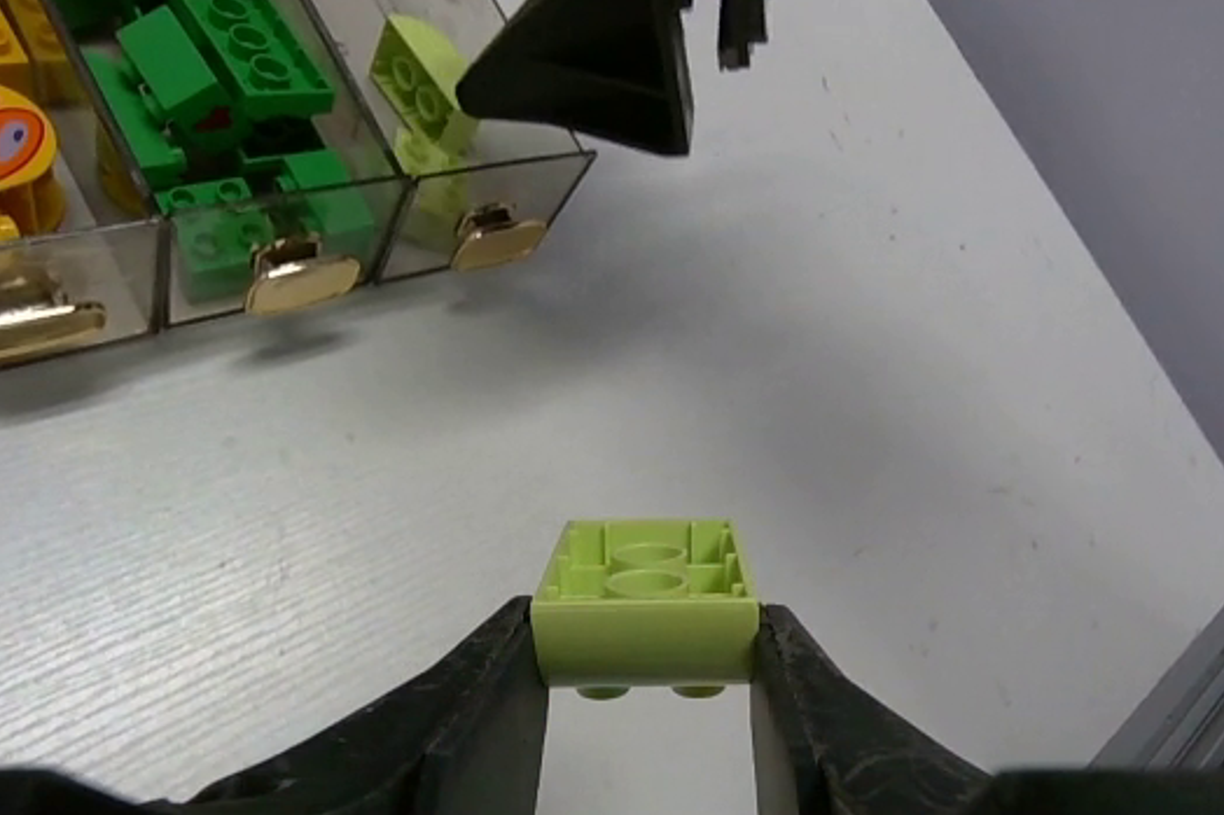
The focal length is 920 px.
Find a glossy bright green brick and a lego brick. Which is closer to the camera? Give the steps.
Glossy bright green brick: pixel (645, 603), depth ≈ 12.9 cm
Lego brick: pixel (416, 66), depth ≈ 37.8 cm
Compare the depths: 12.9 < 37.8
Answer: glossy bright green brick
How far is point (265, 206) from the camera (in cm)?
27.8
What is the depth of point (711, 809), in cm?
35.6
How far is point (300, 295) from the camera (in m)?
0.311
